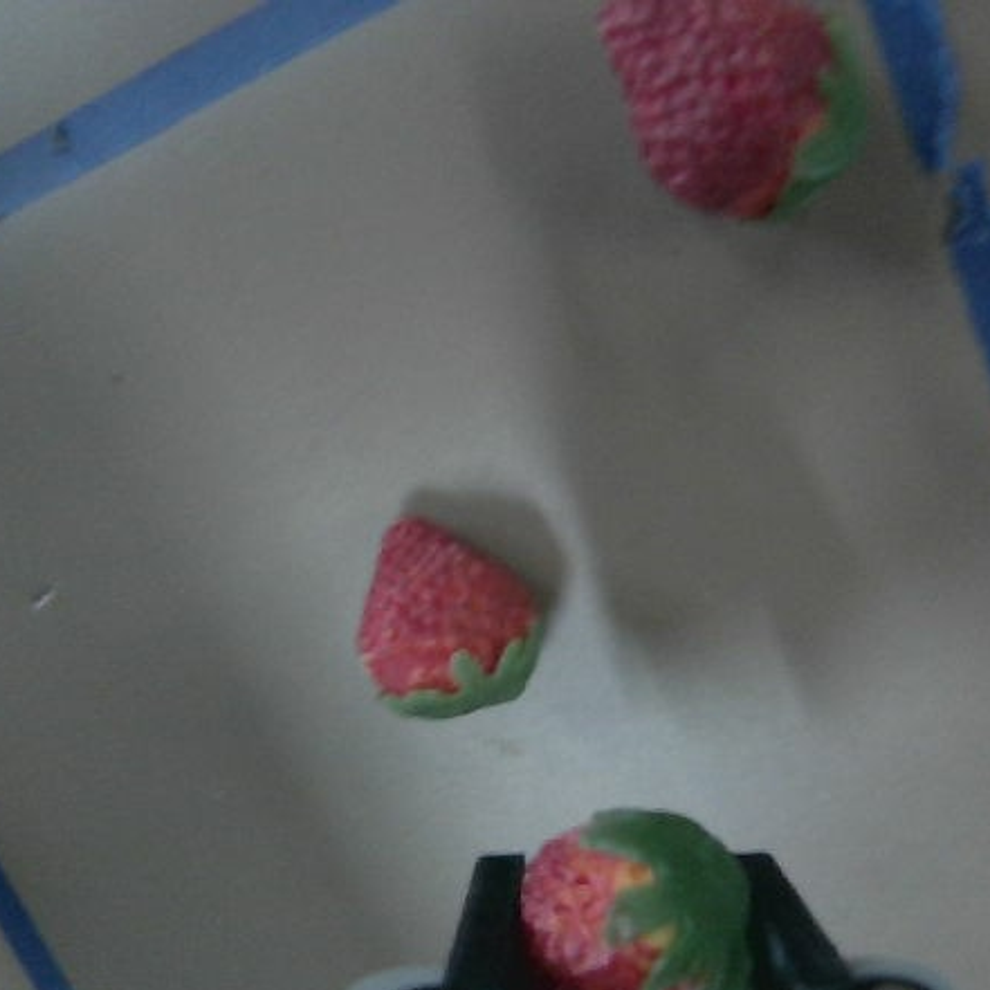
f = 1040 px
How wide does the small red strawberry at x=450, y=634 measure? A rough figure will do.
0.03 m
